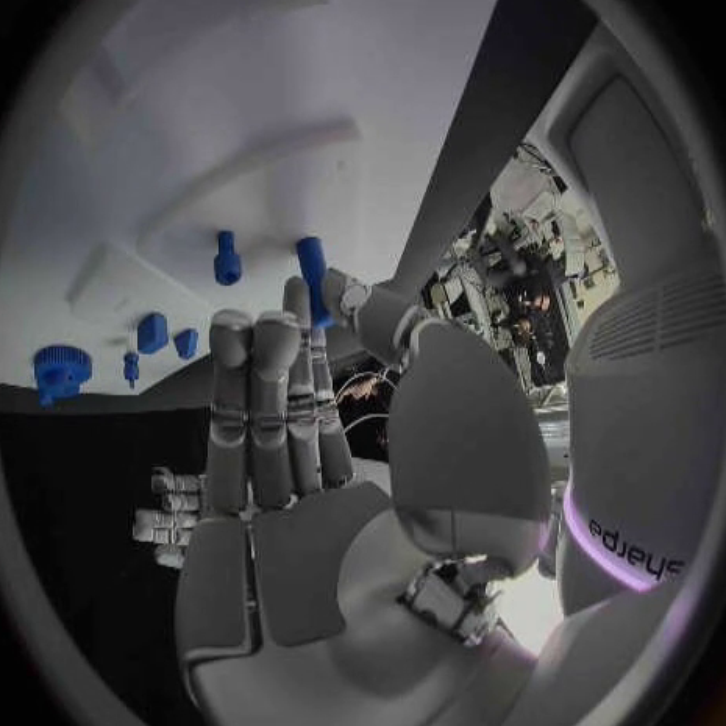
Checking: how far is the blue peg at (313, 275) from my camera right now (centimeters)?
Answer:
11.3
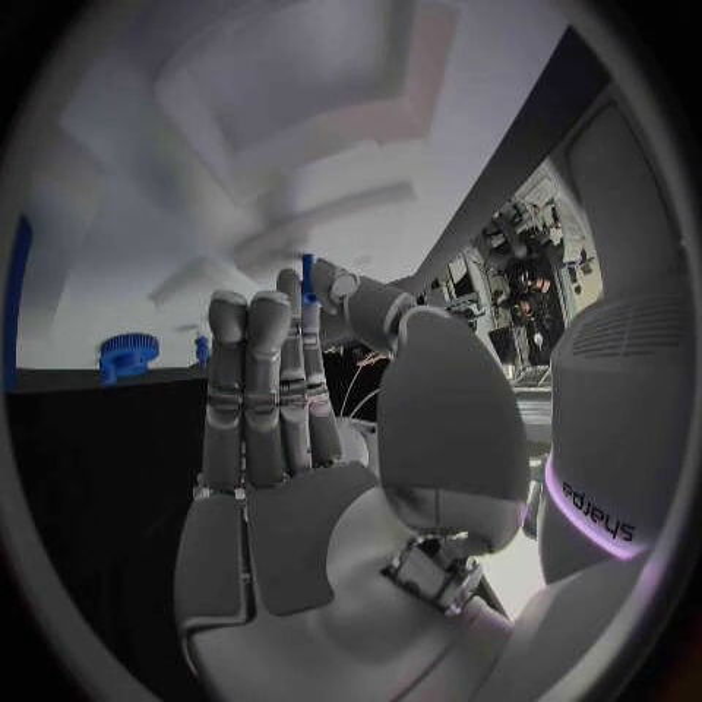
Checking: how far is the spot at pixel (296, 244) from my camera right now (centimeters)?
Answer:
11.2
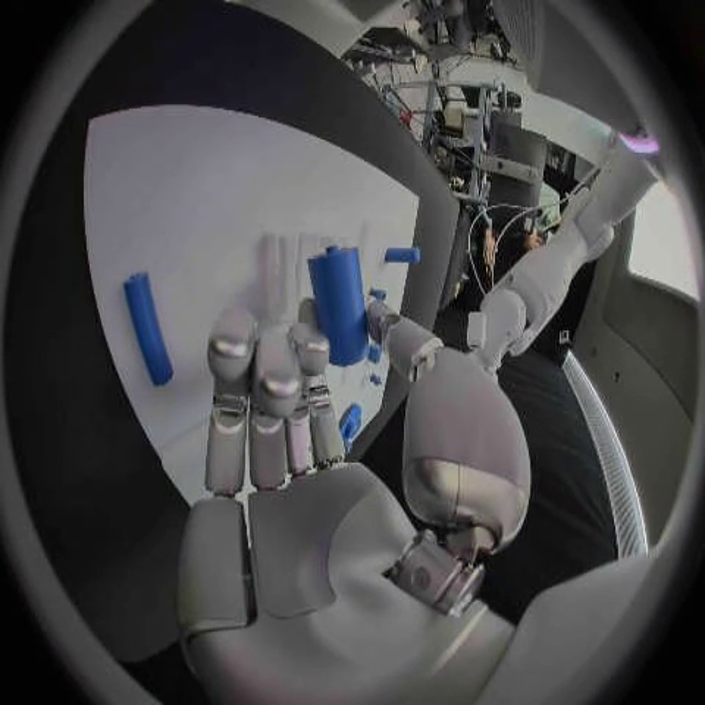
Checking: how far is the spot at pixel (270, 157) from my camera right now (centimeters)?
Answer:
10.3
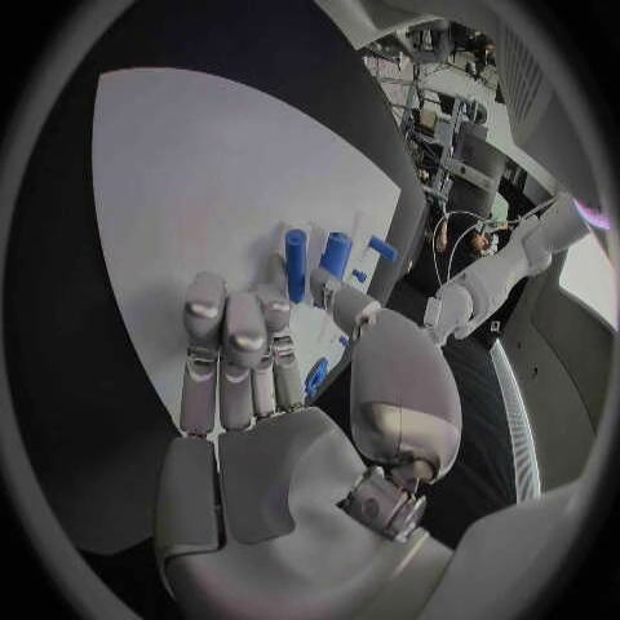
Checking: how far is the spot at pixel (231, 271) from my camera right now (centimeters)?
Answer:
11.4
